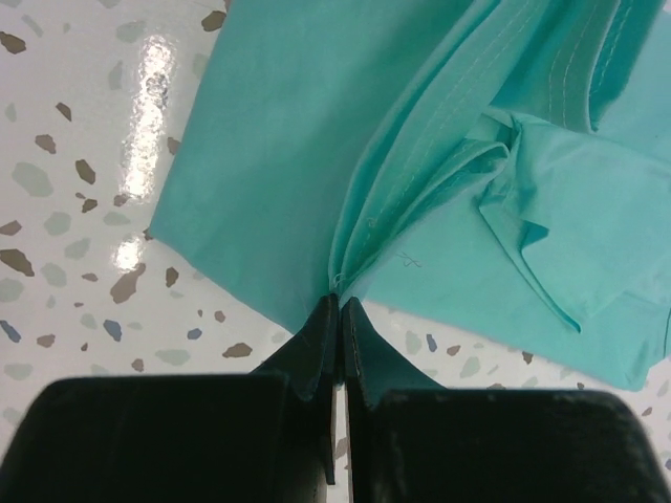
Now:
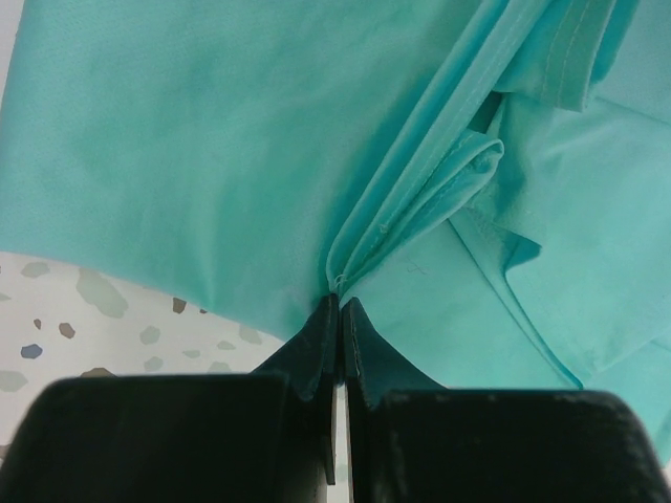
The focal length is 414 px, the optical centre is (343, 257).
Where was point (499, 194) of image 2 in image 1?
[518, 196]
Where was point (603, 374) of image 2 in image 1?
[593, 319]
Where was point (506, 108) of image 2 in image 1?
[518, 141]
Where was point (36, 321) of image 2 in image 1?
[199, 310]
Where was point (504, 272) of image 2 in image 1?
[521, 250]
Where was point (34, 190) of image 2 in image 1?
[218, 216]
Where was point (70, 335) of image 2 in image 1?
[222, 319]
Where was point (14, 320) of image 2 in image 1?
[184, 310]
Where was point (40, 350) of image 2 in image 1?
[200, 332]
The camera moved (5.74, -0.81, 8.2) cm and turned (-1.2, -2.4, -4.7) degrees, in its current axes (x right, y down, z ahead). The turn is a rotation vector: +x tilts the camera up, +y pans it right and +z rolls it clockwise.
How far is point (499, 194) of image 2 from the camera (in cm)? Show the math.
Same point in image 1: (518, 196)
Lens distortion: small
Without the rotation = (518, 196) rotated by (1.2, 2.4, 4.7) degrees = (544, 201)
Parallax in x = 544 − 499 = 45 px
Pixels from centre = 544 − 343 = 201 px
Depth = (focal length × move right − pixels from centre × move ahead) ÷ parallax = (414 × 5.74 − 201 × 8.2) ÷ 45 = (2376.36 − 1648.2) ÷ 45 = 728.16 ÷ 45 = 16.2 cm
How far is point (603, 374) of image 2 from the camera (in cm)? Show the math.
Same point in image 1: (593, 319)
Lens distortion: small
Without the rotation = (593, 319) rotated by (1.2, 2.4, 4.7) degrees = (611, 333)
Parallax in y = 333 − 374 = -41 px
Pixels from centre = 333 − 257 = 76 px
Depth = (focal length × move down − pixels from centre × move ahead) ÷ parallax = (414 × (-0.81) − 76 × 8.2) ÷ (-41) = (-335.34 − 623.2) ÷ (-41) = -958.54 ÷ (-41) = 23.4 cm
